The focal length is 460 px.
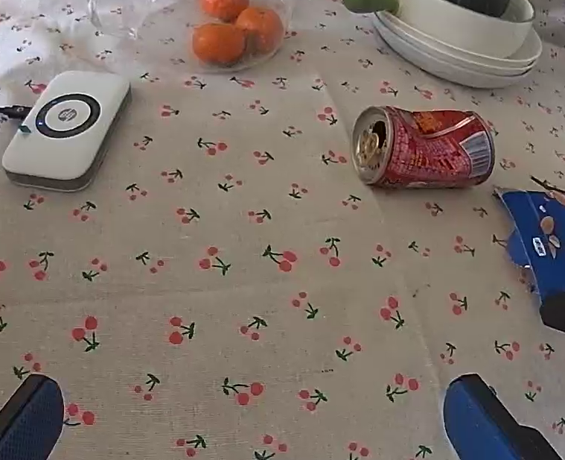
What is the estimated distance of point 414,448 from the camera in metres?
0.193

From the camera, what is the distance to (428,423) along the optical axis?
0.201m

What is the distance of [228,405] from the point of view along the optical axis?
0.191m

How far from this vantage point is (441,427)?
0.201 meters

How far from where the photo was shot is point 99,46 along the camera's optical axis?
0.319 meters

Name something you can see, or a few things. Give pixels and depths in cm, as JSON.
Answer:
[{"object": "can", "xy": [423, 147], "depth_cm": 26.0}, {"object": "counter", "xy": [240, 268], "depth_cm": 23.2}]

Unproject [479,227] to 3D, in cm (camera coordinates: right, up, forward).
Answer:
(13.1, 0.3, 28.3)

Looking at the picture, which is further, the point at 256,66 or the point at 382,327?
the point at 256,66

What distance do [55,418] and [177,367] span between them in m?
0.104

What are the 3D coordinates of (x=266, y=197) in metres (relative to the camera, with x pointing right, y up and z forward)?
(-0.009, 0.019, 0.262)

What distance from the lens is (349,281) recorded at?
9.44 inches

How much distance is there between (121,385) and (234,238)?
3.81 inches

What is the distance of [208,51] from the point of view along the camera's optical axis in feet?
1.010

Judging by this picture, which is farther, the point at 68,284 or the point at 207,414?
the point at 68,284

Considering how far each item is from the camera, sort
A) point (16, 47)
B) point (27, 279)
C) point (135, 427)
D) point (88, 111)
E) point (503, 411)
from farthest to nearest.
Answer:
point (16, 47) > point (88, 111) > point (27, 279) > point (135, 427) > point (503, 411)

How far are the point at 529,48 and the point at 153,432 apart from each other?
1.409 feet

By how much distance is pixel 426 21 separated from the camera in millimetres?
340

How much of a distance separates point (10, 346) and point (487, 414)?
0.651 ft
